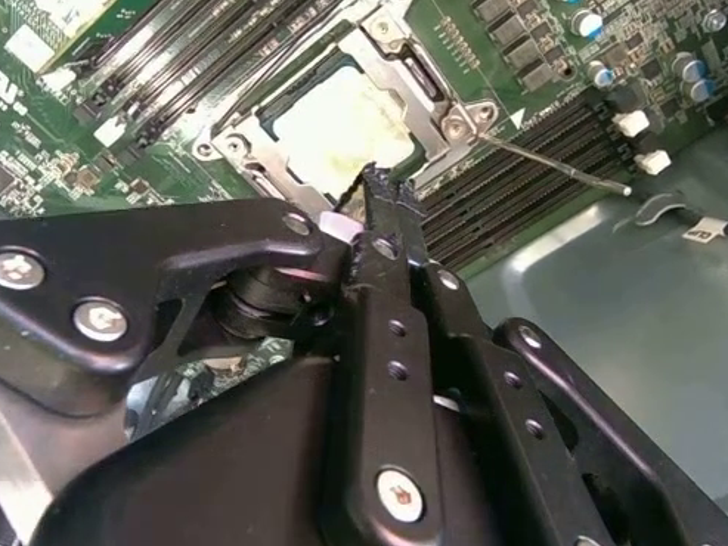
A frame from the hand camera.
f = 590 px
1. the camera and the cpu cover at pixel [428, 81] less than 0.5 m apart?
yes
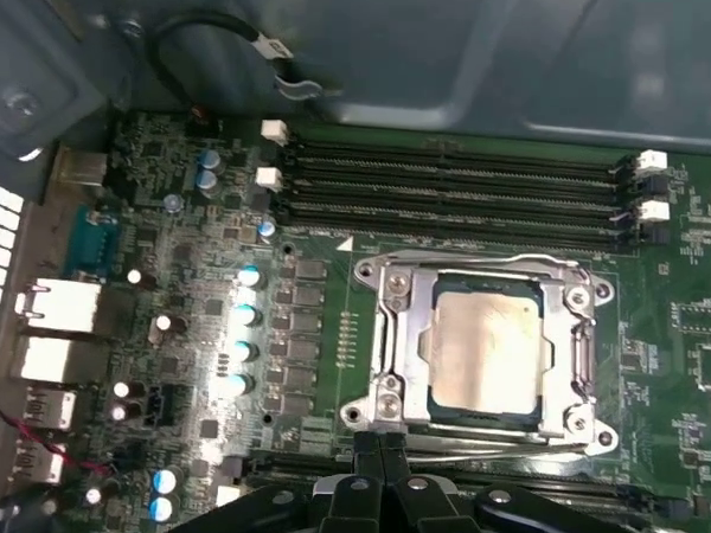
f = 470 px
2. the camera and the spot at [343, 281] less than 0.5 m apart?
yes
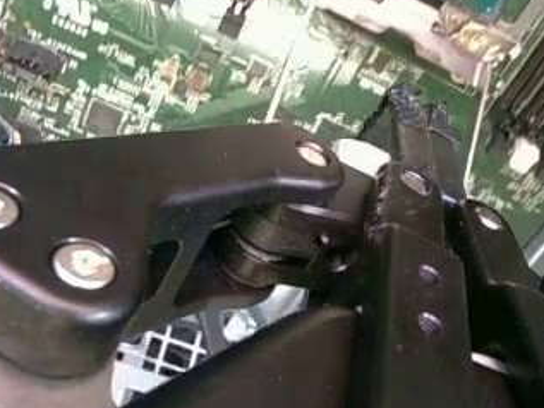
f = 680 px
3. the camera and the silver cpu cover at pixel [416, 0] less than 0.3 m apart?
yes
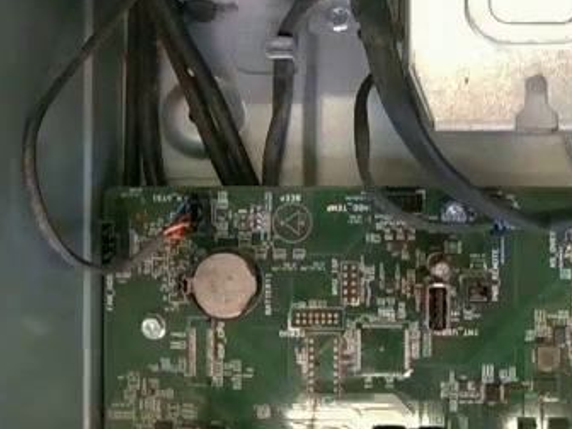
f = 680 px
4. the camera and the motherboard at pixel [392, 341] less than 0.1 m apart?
no
